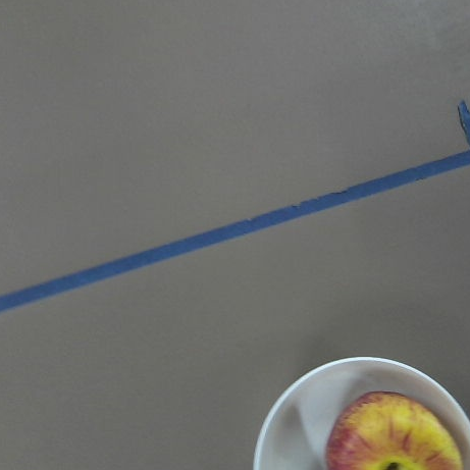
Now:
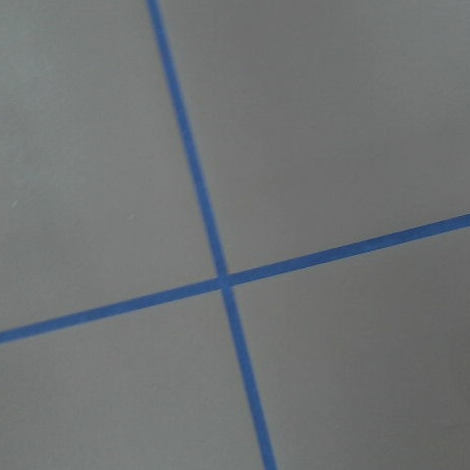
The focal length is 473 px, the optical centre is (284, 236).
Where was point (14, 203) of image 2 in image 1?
out of view
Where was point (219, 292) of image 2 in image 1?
out of view
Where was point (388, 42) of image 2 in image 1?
[39, 70]
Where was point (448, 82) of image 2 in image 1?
[109, 106]
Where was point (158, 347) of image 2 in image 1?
out of view
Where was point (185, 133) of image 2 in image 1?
out of view
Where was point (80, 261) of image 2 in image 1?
out of view
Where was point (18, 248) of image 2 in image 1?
out of view
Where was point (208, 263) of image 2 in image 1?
out of view
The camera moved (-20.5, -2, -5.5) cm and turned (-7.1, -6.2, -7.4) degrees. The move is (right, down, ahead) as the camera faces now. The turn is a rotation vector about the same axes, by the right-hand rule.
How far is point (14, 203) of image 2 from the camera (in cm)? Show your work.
Match in image 1: out of view, so can't triangulate
Depth ~ 40.4 cm
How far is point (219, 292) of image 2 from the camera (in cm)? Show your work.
Match in image 1: out of view, so can't triangulate
Depth ~ 38.7 cm
